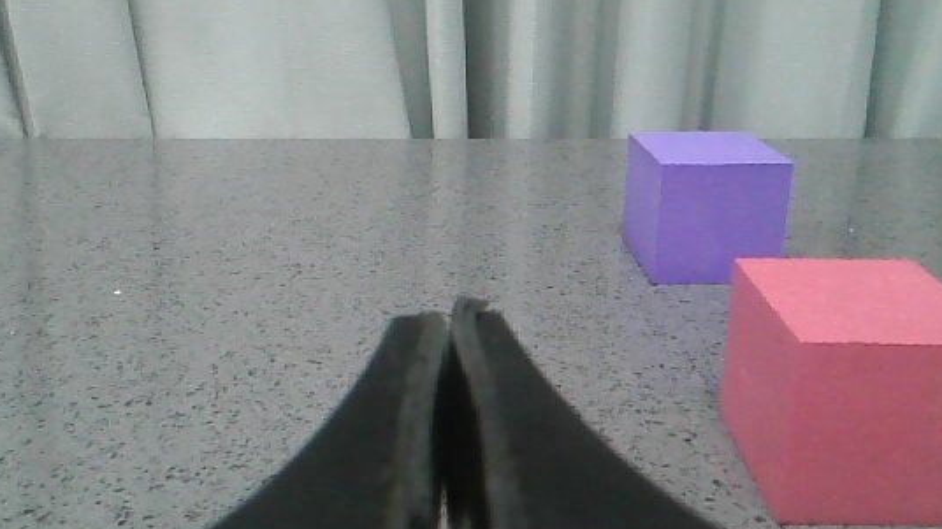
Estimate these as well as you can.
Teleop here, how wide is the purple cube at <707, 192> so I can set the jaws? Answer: About 8.1 centimetres across.
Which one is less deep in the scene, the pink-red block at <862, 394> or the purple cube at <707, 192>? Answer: The pink-red block.
